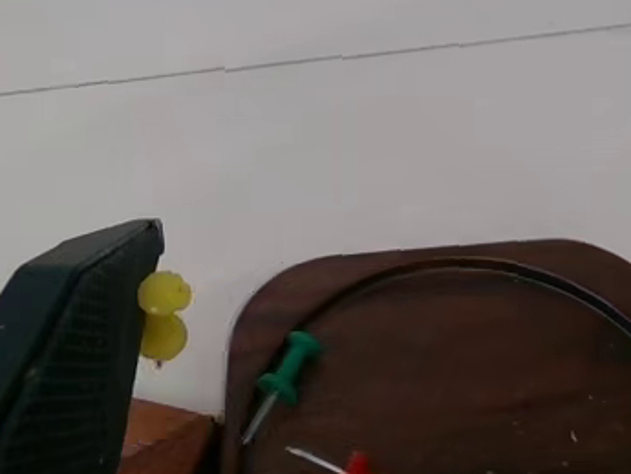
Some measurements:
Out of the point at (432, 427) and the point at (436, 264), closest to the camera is the point at (432, 427).
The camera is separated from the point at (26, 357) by 6.4 cm.
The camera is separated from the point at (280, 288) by 16.2 cm.
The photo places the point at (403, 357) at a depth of 14.9 cm.
